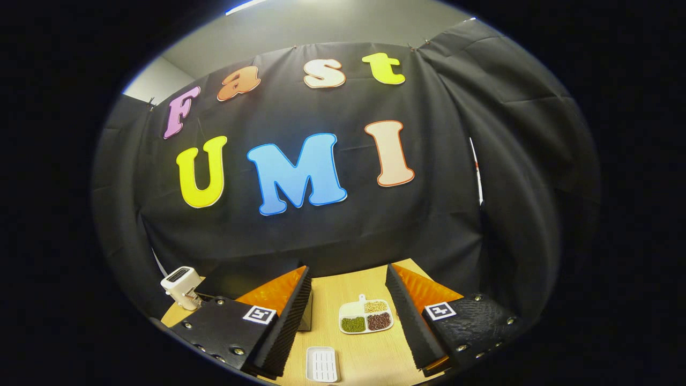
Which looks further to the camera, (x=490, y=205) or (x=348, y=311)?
(x=490, y=205)

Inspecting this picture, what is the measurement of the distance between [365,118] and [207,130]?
2.315ft

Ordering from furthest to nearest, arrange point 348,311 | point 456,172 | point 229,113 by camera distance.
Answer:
point 456,172
point 229,113
point 348,311

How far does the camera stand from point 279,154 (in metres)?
0.60

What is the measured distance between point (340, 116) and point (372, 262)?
0.71 metres

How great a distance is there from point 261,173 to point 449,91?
40.13 inches

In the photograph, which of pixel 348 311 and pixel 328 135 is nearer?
pixel 348 311

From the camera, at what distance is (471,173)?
64.3 centimetres

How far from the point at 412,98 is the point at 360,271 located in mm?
939

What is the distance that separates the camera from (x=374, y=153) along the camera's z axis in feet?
2.17

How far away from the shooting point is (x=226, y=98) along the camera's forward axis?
524 millimetres

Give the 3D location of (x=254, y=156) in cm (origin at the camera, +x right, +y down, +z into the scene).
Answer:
(-34.5, -17.7, 57.9)

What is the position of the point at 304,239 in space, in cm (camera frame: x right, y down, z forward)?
(-15.5, 18.6, 63.6)

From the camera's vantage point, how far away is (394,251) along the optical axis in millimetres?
693

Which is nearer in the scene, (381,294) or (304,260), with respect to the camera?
(381,294)

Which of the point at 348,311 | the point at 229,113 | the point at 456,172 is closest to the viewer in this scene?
the point at 348,311

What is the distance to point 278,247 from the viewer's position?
621mm

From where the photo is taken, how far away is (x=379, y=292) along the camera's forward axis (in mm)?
489

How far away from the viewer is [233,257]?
1.915 feet

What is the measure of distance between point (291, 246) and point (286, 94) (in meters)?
0.72

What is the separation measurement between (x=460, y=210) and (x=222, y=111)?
1.20m

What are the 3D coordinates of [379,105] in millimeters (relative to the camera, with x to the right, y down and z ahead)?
(157, -460, 657)

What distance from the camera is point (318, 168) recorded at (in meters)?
0.63
